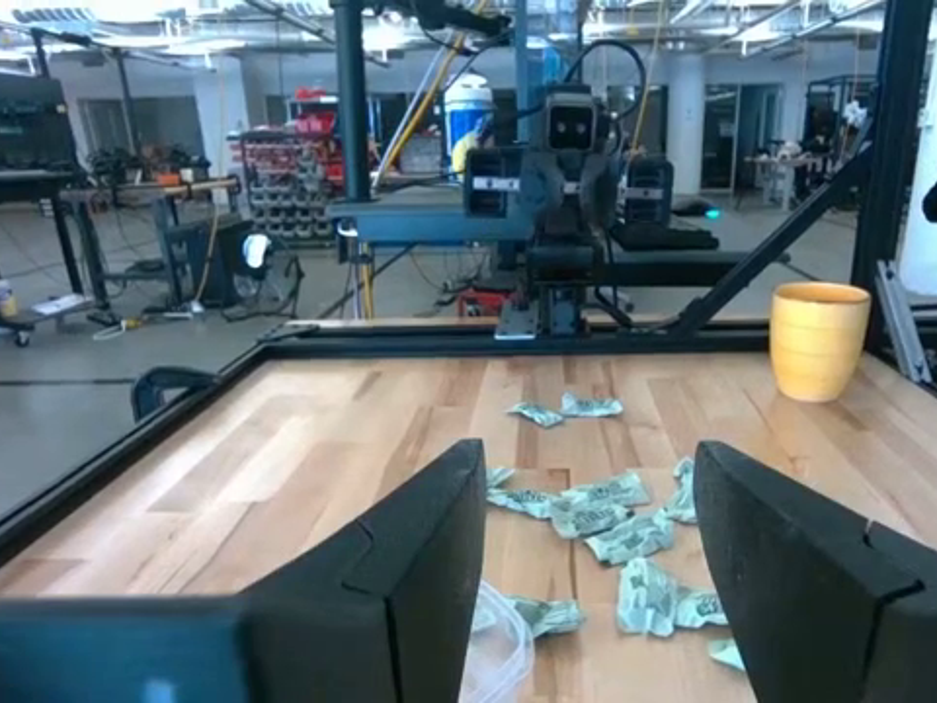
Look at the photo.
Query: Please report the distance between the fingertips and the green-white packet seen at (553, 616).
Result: approx 205 millimeters
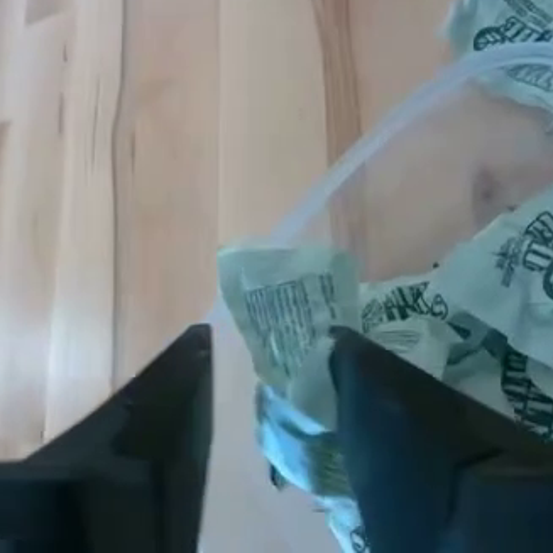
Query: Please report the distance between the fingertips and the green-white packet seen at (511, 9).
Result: approx 123 millimeters
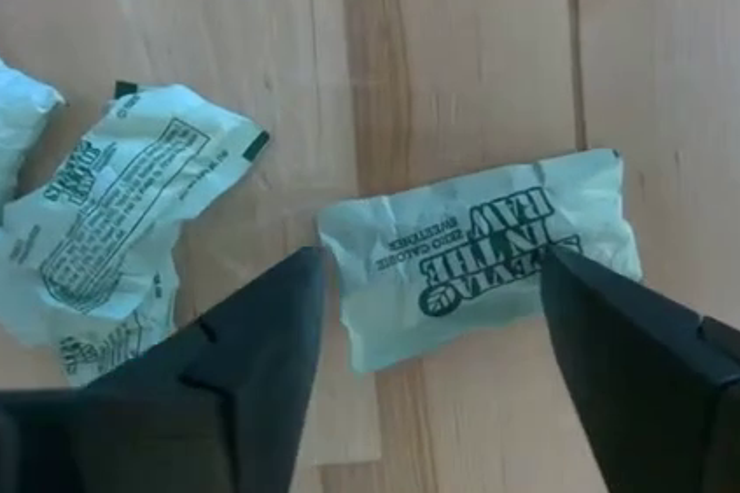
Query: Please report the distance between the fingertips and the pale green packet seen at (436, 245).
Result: approx 7 millimeters
